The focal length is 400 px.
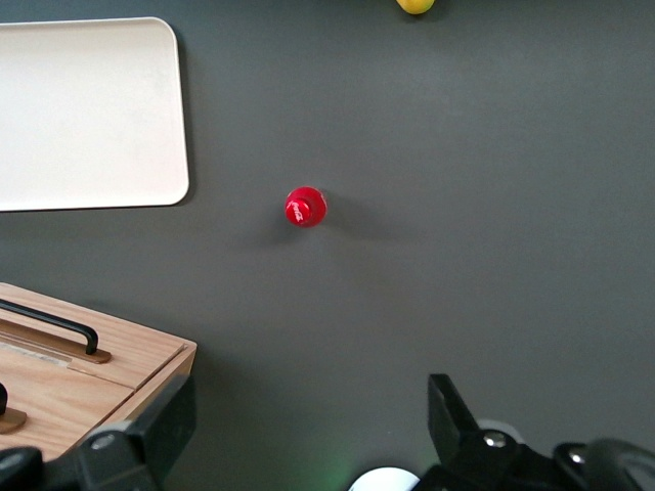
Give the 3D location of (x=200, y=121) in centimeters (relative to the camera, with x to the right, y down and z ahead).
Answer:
(-19.2, -18.2, 57.0)

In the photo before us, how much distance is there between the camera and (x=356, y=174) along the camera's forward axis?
577 mm

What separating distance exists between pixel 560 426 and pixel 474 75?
559 millimetres

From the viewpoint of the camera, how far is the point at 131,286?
605 mm

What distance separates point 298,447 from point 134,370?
11.71 inches

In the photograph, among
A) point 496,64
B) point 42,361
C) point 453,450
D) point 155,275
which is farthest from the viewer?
point 155,275

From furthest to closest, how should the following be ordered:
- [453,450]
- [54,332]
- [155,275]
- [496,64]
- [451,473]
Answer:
[155,275] → [496,64] → [54,332] → [453,450] → [451,473]

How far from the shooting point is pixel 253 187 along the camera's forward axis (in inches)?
22.91

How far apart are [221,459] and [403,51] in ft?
2.27

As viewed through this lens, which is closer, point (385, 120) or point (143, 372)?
point (143, 372)

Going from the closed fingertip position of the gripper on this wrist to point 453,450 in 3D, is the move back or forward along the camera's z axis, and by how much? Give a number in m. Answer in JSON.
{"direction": "back", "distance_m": 0.052}

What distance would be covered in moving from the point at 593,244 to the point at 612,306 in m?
0.10

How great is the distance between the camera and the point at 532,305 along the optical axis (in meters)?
0.60

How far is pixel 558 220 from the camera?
1.899 feet

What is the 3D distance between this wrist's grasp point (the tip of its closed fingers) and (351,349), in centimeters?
47.1

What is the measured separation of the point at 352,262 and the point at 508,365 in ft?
0.96

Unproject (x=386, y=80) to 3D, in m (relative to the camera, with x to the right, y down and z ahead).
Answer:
(0.077, -0.236, 0.558)

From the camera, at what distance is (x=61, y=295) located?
609 mm

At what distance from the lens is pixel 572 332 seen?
60.2 centimetres

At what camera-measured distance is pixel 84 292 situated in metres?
0.61

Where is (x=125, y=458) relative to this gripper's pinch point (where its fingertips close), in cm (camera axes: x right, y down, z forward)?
(-4.2, 0.0, -5.7)

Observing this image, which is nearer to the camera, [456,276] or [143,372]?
[143,372]

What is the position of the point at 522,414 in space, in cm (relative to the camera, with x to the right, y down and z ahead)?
(30.3, 26.9, 62.2)

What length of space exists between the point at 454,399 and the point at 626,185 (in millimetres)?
615

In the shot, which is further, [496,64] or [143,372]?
[496,64]

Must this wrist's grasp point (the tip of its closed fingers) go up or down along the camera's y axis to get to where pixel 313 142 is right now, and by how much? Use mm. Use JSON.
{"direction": "up", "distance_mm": 203}

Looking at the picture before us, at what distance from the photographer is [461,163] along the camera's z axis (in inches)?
22.51
